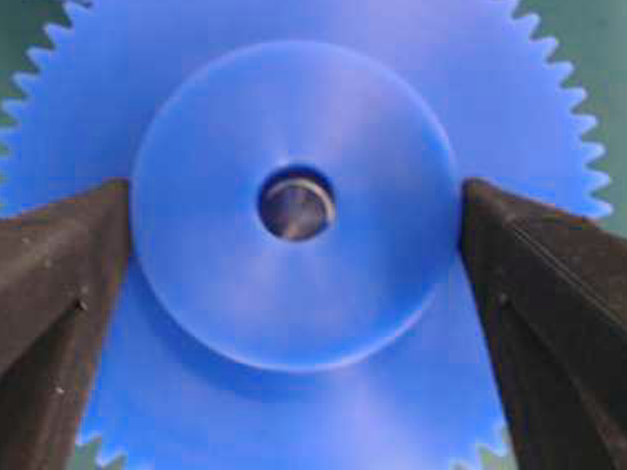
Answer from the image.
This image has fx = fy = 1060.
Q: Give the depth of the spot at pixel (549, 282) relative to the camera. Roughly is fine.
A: About 5 inches
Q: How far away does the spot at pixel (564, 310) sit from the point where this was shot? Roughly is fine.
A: About 4 inches
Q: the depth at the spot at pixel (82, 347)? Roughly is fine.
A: About 6 inches
